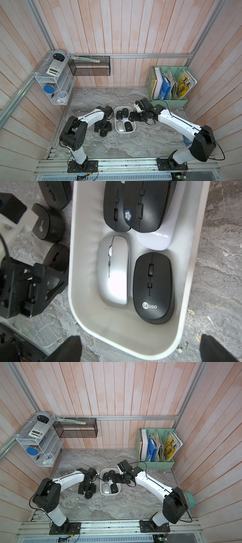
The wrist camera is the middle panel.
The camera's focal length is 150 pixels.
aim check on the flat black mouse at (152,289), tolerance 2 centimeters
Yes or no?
No.
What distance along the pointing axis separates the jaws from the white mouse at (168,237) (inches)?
5.1 inches.
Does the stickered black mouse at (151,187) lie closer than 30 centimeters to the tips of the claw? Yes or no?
Yes.
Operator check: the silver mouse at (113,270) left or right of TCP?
Left.
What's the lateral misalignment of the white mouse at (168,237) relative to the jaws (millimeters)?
33 millimeters to the right.
